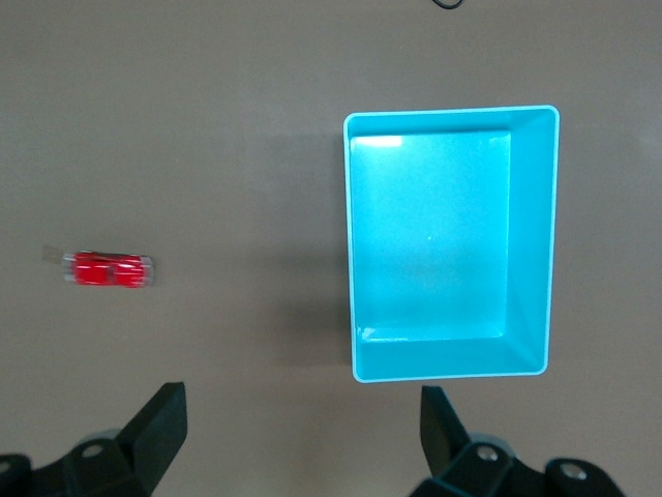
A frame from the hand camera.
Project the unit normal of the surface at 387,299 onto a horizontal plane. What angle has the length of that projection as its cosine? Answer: 90°
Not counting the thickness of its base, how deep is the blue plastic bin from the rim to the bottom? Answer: 98 mm
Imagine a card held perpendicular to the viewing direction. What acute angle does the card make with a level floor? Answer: 9°
